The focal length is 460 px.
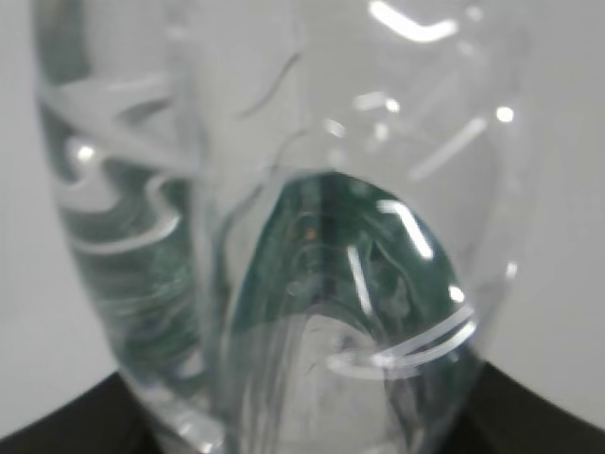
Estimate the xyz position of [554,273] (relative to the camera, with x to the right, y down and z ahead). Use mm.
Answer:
(159, 40, 297)

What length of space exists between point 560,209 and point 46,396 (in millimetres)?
376

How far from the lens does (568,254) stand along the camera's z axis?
0.30m

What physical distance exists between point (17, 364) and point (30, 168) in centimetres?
13.6

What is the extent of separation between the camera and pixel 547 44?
322 millimetres

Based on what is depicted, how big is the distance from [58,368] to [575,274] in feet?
1.18

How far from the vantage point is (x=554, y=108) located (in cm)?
31.4

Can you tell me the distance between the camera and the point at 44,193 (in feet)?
1.15

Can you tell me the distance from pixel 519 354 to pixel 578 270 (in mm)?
64

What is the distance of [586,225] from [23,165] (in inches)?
14.89

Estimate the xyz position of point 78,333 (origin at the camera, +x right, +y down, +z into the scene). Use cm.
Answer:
(-17.1, 9.3, 35.4)

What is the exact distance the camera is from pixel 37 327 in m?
0.34

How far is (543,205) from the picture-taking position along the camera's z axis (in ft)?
1.00

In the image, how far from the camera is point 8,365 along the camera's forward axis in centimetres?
31.3

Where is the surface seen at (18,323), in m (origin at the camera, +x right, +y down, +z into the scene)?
(-0.198, 0.079, 0.323)

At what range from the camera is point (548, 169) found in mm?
306

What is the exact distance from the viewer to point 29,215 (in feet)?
1.10

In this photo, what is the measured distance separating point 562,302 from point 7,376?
365 mm
